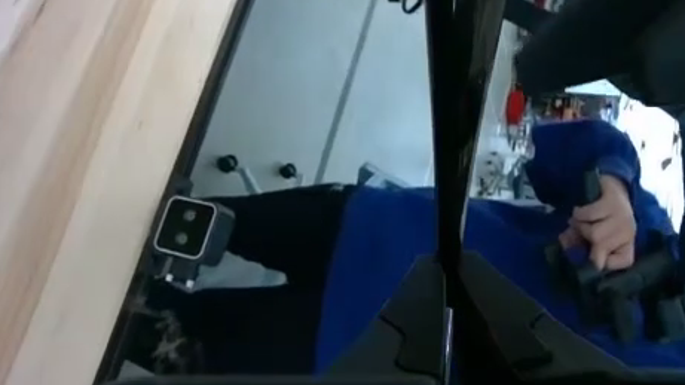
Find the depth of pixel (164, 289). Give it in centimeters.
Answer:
roughly 39.9 cm
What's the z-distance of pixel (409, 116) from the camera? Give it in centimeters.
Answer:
roughly 328.9 cm
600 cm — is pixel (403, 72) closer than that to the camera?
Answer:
yep
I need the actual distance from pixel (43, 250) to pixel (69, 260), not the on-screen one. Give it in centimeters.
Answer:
roughly 1.9 cm
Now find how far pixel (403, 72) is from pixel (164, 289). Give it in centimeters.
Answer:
roughly 286.0 cm
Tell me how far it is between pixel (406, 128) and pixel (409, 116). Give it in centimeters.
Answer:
roughly 9.2 cm
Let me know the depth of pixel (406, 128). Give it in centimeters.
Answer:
roughly 326.6 cm
